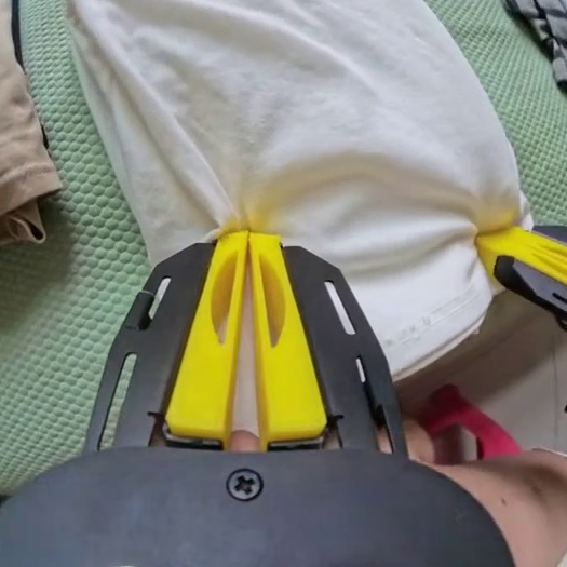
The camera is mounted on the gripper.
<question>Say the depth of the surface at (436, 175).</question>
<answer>18.6 cm</answer>
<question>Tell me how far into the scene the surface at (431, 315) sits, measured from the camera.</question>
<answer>18.0 cm</answer>
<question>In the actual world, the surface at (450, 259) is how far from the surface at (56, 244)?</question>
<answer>27.6 cm</answer>
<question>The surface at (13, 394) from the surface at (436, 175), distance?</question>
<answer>35.1 cm</answer>
